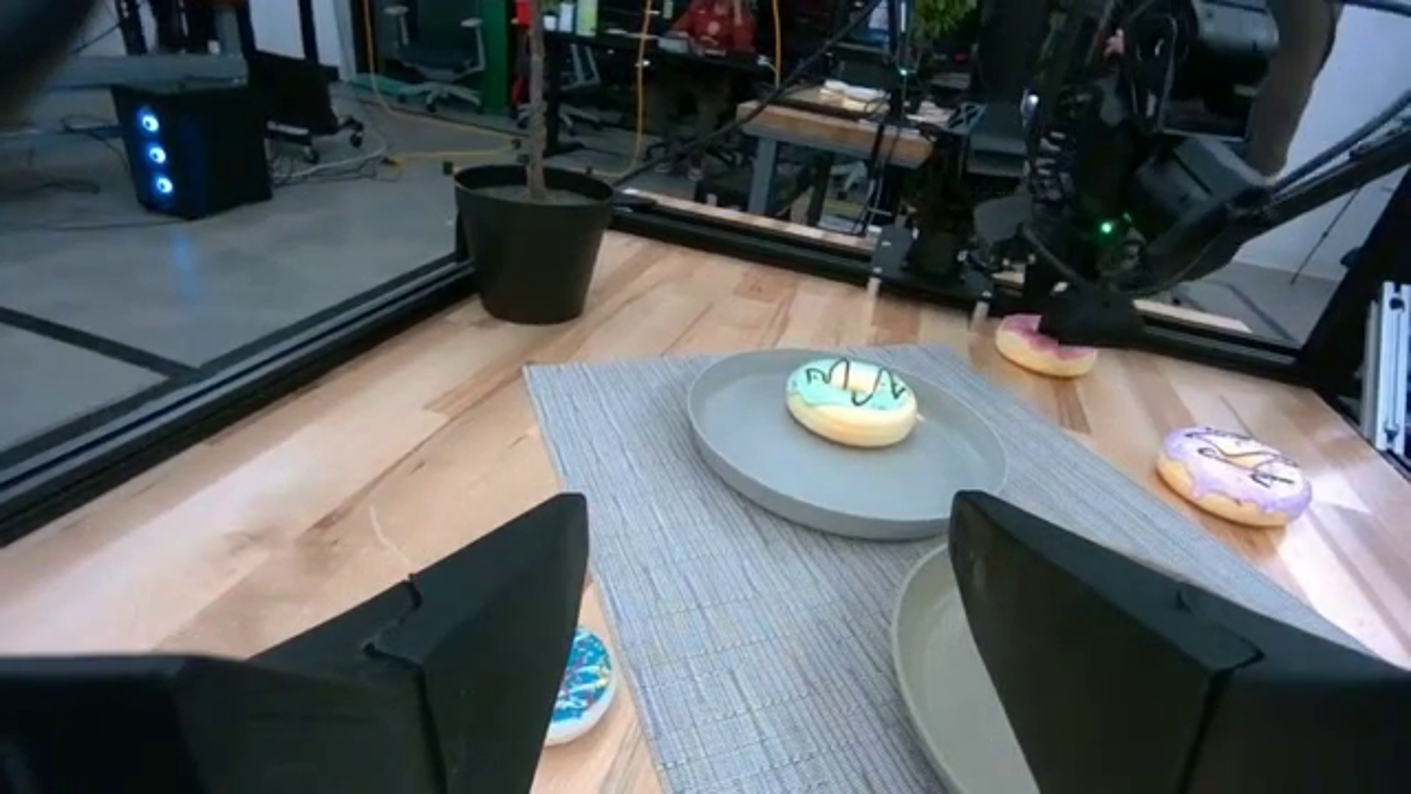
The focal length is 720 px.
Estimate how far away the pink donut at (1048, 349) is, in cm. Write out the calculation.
Physical size ≈ 8.2 cm
Opposite edges: (997, 325), (1088, 370)
Apparent size = √((1088 - 997)² + (370 - 325)²) = 102 px
Depth = focal length · physical size / apparent size = 720 · 8.2 / 102 = 57.9 cm
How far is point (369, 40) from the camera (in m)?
4.688
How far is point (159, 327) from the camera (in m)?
2.216
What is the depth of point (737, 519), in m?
0.374
